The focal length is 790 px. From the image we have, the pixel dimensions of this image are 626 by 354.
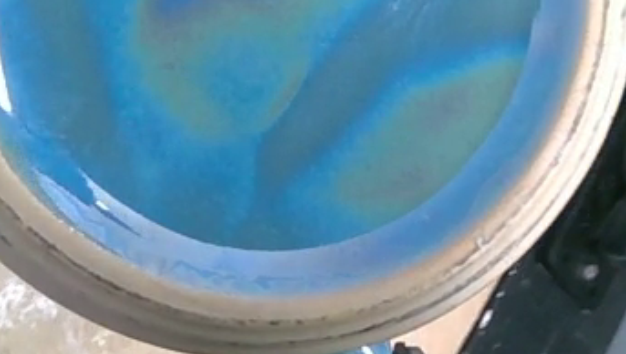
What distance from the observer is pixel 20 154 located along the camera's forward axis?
8.0 cm

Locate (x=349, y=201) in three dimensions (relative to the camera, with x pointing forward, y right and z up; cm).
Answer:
(8.3, 0.4, -0.3)

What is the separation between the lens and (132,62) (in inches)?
3.21

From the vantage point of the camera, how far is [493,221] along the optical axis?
0.080 meters

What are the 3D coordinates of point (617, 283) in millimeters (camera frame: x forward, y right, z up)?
(474, 192, -67)

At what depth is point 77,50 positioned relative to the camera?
81mm

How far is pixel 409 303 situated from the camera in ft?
0.267

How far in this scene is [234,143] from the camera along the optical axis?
8.2cm

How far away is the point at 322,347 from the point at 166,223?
0.068 feet

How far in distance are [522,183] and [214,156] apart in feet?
0.105

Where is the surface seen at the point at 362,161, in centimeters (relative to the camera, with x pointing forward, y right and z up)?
(8.2, 0.5, 0.2)

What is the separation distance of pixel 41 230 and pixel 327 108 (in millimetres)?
31

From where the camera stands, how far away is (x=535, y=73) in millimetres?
81

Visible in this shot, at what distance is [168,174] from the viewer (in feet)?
0.272

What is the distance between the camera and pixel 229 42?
0.265 ft

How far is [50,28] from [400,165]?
0.037 metres
